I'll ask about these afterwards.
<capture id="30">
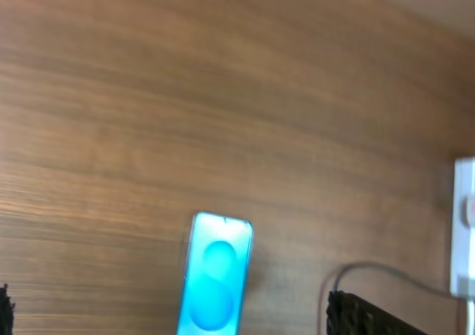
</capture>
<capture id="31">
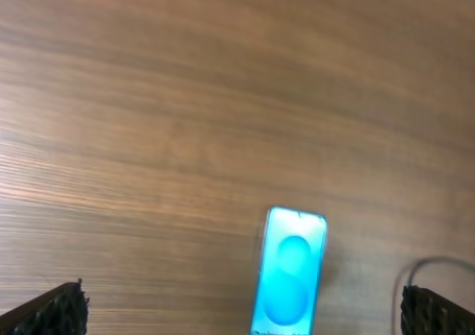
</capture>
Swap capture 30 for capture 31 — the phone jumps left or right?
right
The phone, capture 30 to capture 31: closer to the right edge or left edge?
right edge
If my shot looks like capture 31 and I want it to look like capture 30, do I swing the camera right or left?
right
